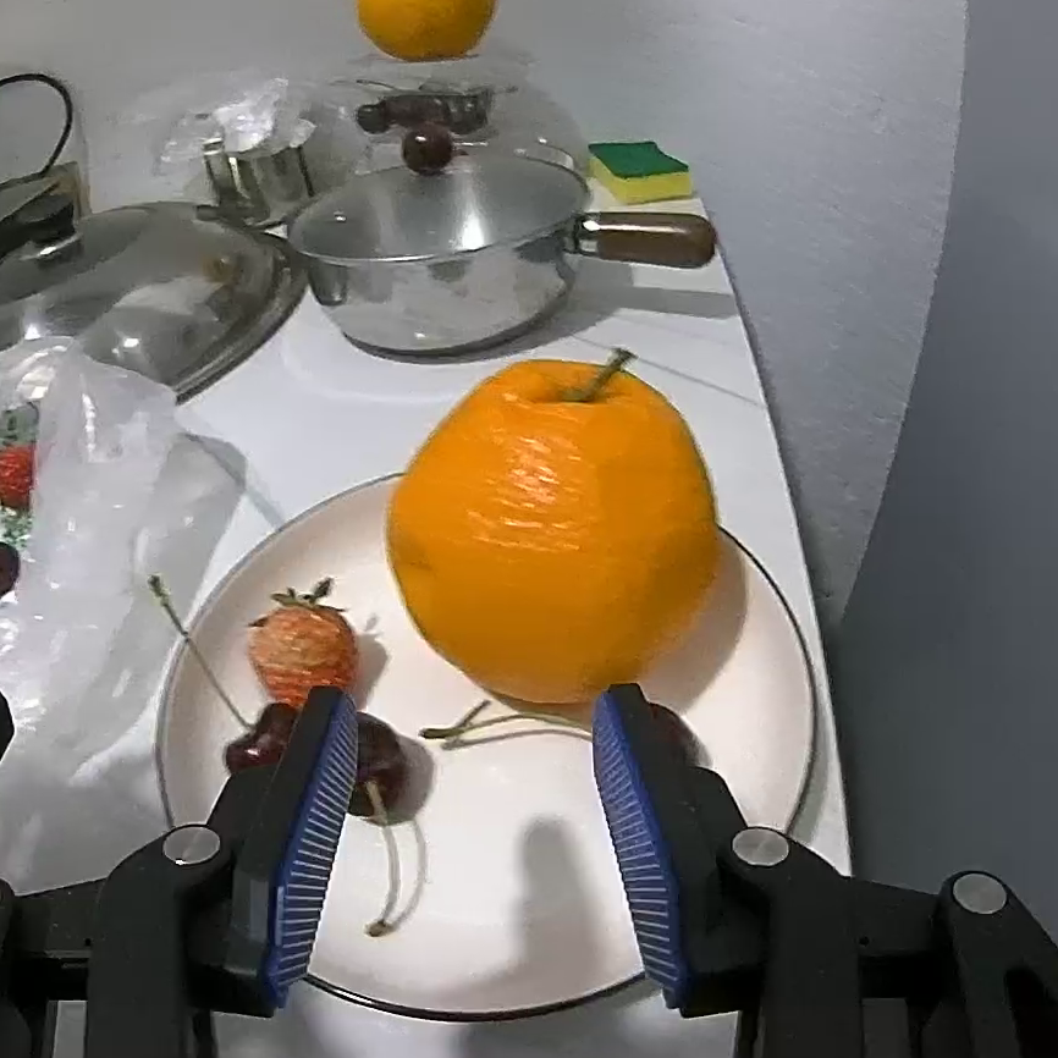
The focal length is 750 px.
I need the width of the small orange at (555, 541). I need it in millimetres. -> 87 millimetres
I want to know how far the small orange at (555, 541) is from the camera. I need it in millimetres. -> 171 millimetres
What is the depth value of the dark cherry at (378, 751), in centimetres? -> 19.1 centimetres
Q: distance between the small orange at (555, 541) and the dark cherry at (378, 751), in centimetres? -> 7.4 centimetres
